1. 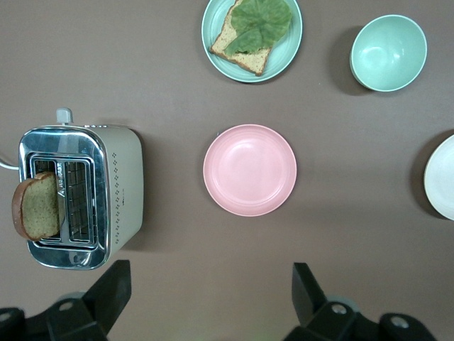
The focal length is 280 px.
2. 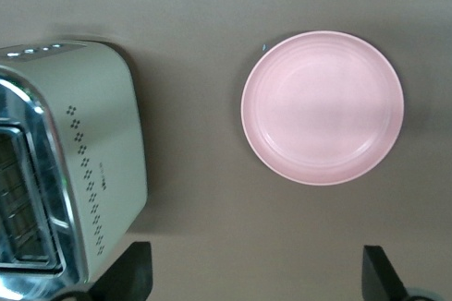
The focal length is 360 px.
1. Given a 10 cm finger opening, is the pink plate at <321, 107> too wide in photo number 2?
Yes
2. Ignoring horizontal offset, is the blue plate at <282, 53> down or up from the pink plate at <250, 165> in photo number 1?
up
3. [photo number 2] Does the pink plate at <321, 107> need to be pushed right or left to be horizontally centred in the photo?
left
